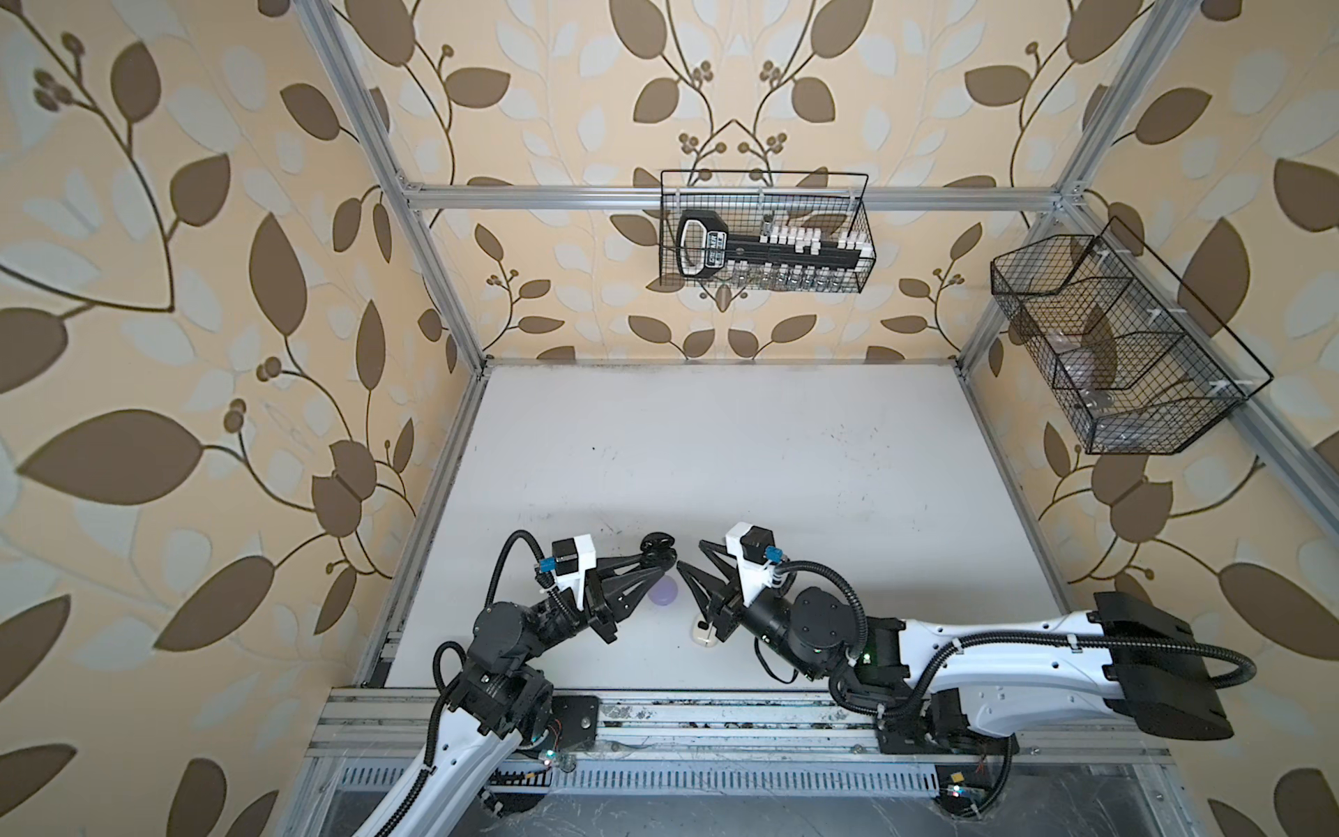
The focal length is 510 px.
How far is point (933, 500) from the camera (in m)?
0.990
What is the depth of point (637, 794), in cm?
70.5
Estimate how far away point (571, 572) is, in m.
0.586
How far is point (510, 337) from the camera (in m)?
1.209
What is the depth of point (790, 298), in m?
1.136
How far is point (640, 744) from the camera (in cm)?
73.6
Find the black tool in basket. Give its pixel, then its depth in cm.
(704, 247), 85.1 cm
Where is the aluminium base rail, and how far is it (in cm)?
(762, 727), 76.1 cm
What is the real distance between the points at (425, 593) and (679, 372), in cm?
68.2
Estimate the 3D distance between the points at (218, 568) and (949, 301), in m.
1.308
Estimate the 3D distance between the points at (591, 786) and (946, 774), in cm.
49.6
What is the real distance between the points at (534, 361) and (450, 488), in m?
0.370
